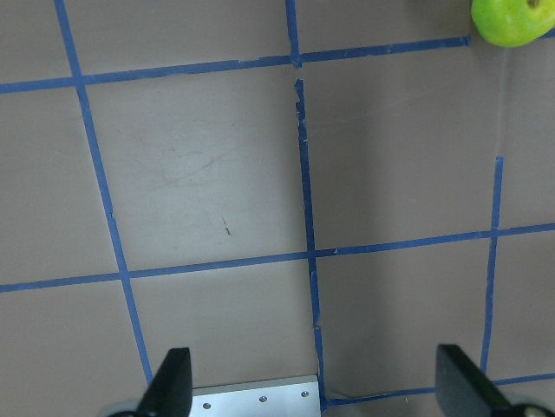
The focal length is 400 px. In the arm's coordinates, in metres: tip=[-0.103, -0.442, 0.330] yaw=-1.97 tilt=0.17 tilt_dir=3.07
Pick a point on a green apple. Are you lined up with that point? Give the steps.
Green apple: at (509, 23)
Where the gripper would land: (275, 181)
Gap right in the picture ≈ 0.227 m
Gap up in the picture ≈ 0.161 m
Picture right, in the arm's axes = (cos(yaw), sin(yaw)) = (cos(-1.97), sin(-1.97)) = (-0.389, -0.921)
Picture up, in the arm's axes = (-sin(yaw), cos(yaw)) = (0.921, -0.389)
Move = gap right × picture right + gap up × picture up = 0.227 × (-0.389, -0.921) + 0.161 × (0.921, -0.389) = (0.060, -0.272) m
Target = tip + move = (-0.103, -0.442) + (0.060, -0.272) = (-0.043, -0.714) m
Length of the move = √(0.060² + (-0.272)²) = 0.279 m
Lined up (within 0.02 m)? 0.279 ≥ 0.02, so no
